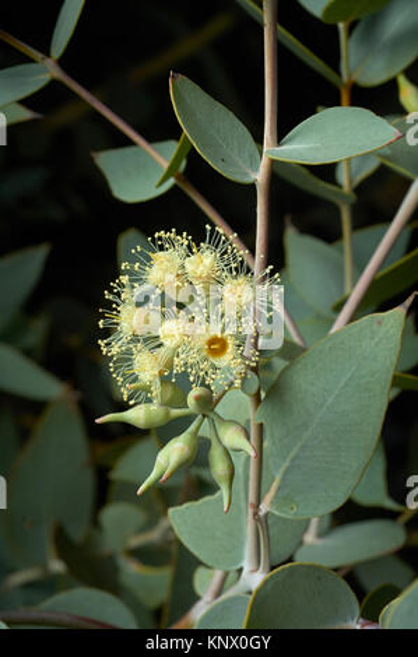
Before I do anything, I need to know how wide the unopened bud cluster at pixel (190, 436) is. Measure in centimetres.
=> Around 2.6 cm
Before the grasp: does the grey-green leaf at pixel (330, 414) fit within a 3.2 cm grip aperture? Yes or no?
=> Yes
